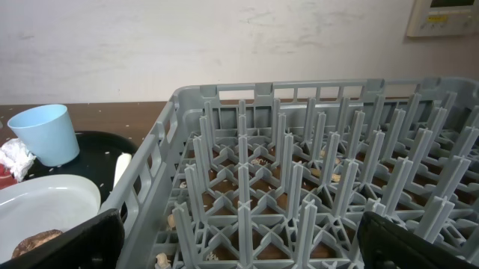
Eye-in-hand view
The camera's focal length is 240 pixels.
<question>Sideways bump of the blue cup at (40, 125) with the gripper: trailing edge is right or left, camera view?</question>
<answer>Right.</answer>
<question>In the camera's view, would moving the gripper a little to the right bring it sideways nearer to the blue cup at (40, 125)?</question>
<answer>No.</answer>
